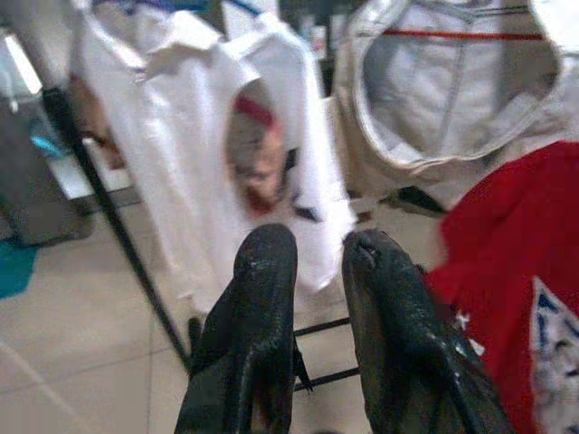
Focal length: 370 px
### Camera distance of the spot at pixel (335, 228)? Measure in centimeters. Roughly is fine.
46 cm

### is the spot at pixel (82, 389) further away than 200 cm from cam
No

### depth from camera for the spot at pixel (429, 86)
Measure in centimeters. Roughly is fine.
56 cm

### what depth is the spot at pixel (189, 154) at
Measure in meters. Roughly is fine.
0.46 m

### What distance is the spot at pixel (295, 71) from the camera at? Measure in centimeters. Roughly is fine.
37 cm

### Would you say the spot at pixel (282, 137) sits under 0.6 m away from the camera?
Yes

